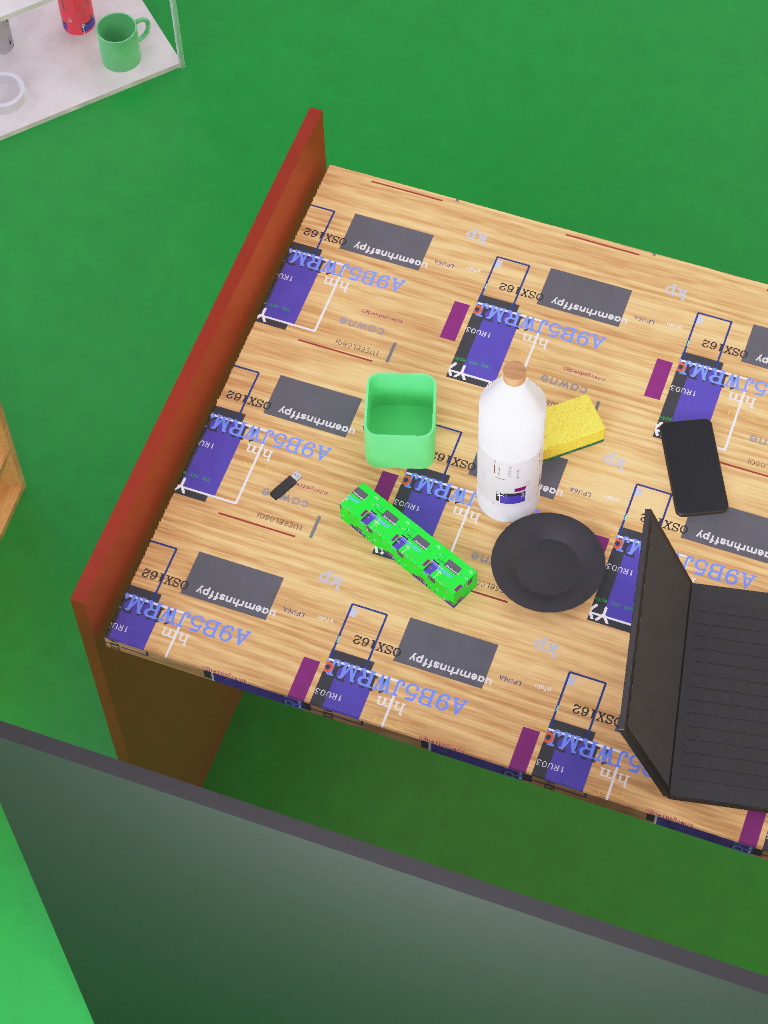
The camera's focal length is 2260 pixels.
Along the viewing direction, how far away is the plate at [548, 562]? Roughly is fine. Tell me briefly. The plate at [548, 562] sits about 3.1 meters away.
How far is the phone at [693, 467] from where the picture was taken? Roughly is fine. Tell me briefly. About 3.2 meters from the camera.
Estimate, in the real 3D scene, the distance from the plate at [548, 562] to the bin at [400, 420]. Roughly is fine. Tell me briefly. I'd say 0.3 meters.
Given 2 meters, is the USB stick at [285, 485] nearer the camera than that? no
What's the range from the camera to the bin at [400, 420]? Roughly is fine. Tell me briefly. It's roughly 3.2 meters from the lens.
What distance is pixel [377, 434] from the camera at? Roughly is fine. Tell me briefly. Estimated at 3.1 meters.
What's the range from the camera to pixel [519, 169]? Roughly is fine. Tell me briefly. Close to 4.5 meters.
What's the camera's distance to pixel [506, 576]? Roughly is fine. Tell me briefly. Close to 3.1 meters.
